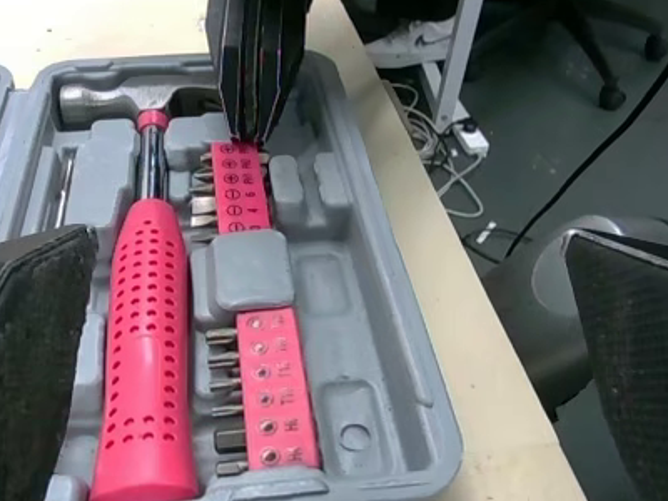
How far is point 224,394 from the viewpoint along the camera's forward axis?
16.2cm

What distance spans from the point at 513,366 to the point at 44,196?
0.155 meters

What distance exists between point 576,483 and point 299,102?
16.5 cm

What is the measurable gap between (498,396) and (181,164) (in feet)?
0.411

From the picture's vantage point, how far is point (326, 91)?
0.800 feet

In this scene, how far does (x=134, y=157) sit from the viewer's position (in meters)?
0.218

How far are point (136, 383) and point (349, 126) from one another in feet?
0.395

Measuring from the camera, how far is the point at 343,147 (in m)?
0.222

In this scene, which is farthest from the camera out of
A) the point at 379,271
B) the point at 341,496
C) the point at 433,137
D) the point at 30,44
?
the point at 433,137

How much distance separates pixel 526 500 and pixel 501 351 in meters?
0.050

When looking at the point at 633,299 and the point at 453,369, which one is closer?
the point at 633,299

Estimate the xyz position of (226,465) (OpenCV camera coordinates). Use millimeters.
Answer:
(-24, 48, 143)

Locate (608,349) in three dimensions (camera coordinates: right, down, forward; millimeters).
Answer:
(37, 13, 88)

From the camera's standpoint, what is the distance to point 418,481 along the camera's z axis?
0.447 feet

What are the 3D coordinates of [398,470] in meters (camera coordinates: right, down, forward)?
(0.016, 0.054, 0.159)

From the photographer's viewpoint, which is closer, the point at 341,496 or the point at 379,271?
the point at 341,496

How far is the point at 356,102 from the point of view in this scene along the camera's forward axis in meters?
0.305

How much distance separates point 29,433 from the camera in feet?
0.232

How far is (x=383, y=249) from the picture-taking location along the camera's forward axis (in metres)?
0.189

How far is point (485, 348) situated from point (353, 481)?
0.082 meters

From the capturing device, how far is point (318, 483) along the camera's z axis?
133 mm

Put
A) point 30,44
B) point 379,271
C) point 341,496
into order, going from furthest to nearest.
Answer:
point 30,44
point 379,271
point 341,496

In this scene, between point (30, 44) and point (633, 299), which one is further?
point (30, 44)
